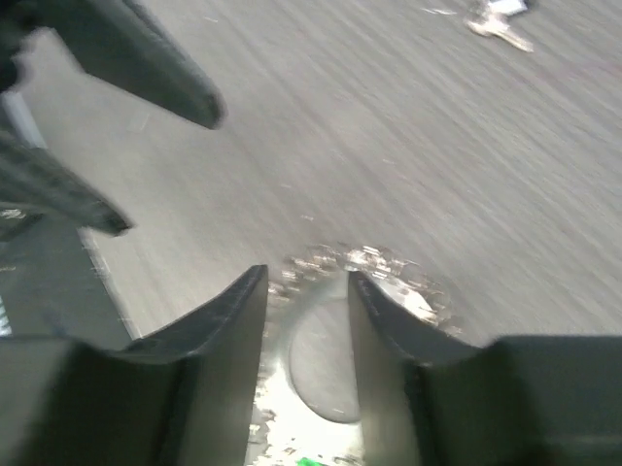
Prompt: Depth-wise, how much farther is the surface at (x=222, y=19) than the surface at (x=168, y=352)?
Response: 0.307 metres

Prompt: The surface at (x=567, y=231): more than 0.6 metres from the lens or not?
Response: no

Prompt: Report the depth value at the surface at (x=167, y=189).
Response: 0.339 metres

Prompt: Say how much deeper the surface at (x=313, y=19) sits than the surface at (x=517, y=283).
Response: 0.091 metres

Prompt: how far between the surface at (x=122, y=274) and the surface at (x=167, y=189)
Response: 0.083 metres

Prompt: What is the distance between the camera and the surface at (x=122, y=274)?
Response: 0.328 metres

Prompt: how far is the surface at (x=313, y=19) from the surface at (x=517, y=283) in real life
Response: 0.286 metres

